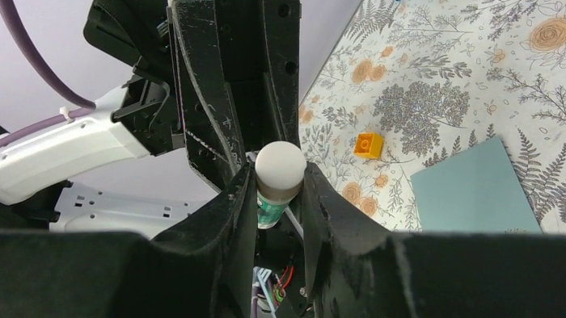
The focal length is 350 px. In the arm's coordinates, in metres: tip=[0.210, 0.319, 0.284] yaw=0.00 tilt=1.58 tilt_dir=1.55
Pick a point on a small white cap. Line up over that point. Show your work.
Small white cap: pixel (281, 162)
Where the gripper would land: (561, 287)
Offset right in the picture: about 0.013 m (as if seen from straight overhead; perspective puts the point's pixel left of the landing spot)
Offset up in the picture: about -0.007 m (as if seen from straight overhead; perspective puts the point's pixel above the landing spot)
Picture right, in the arm's axes = (cos(yaw), sin(yaw)) = (cos(0.00), sin(0.00)) = (1.000, 0.000)
Picture up, in the arm's axes = (-sin(yaw), cos(yaw)) = (0.000, 1.000)
Move = offset right * picture right + offset up * picture up = 0.013 * (1.000, 0.000) + (-0.007) * (0.000, 1.000) = (0.013, -0.007) m
Target = tip + move = (0.210, 0.319) + (0.013, -0.007) = (0.223, 0.312) m
Distance to move = sqrt(0.013^2 + (-0.007)^2) = 0.015 m
Already lined up (within 0.02 m)? 0.015 < 0.02, so yes
